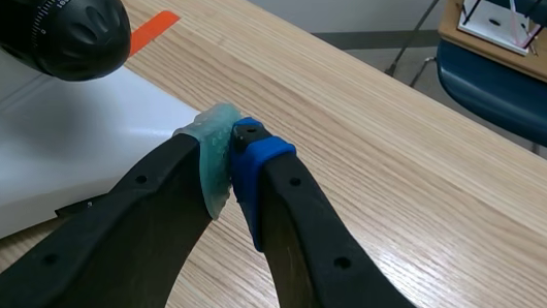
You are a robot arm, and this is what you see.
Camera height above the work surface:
0.262 m
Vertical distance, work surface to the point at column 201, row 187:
0.161 m
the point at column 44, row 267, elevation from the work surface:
0.193 m
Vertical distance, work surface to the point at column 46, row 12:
0.141 m
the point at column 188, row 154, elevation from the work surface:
0.173 m
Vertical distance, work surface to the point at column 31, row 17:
0.138 m
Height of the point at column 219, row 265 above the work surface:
0.000 m
